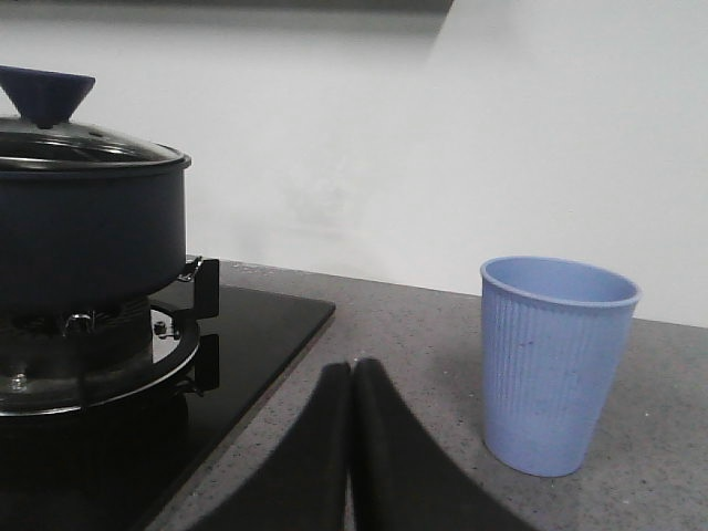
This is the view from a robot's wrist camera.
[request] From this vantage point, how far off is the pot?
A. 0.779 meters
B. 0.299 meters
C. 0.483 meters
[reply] B
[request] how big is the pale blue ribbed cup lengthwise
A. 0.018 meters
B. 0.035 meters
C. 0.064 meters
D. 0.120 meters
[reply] D
